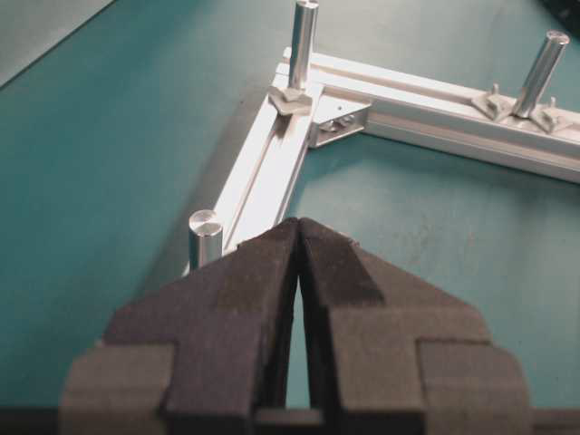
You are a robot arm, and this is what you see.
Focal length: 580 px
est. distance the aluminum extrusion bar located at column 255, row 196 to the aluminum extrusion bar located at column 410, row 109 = 11.7 cm
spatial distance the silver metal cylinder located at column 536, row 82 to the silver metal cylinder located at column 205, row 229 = 22.8 cm
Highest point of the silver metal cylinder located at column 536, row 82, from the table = 8.1 cm
